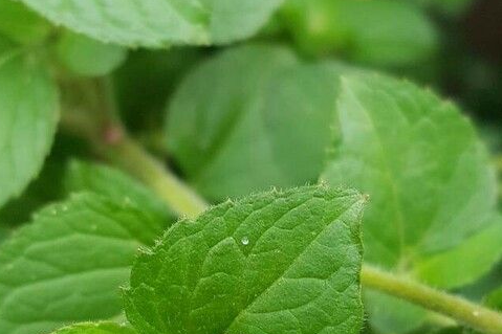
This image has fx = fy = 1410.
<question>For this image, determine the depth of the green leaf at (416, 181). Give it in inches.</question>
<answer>Estimated at 8 inches.</answer>
